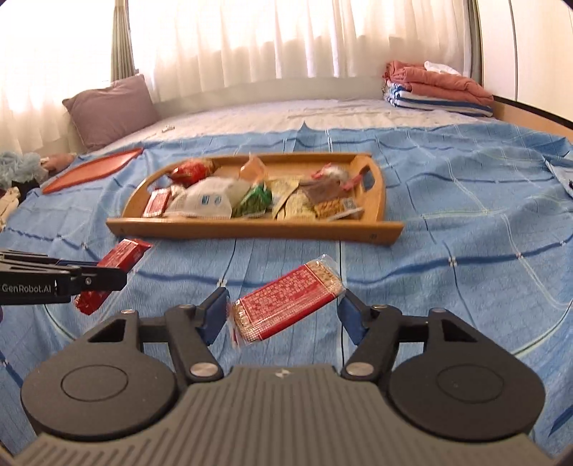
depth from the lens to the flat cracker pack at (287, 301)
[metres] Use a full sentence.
Relative to the camera, the flat cracker pack at (287, 301) sits at a depth of 0.128 metres.
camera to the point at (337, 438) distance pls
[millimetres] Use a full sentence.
The estimated depth of the point at (337, 438) from the camera is 36 millimetres.
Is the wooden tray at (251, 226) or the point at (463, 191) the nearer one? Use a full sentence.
Comparing the wooden tray at (251, 226) with the point at (463, 191), the nearer to the camera is the wooden tray at (251, 226).
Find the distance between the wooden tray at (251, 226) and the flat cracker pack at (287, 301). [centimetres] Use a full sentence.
A string stretched from the wooden tray at (251, 226) to the flat cracker pack at (287, 301) would measure 15.9 centimetres.
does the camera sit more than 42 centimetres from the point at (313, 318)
no
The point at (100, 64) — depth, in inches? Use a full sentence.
The point at (100, 64) lies at roughly 46.4 inches from the camera.
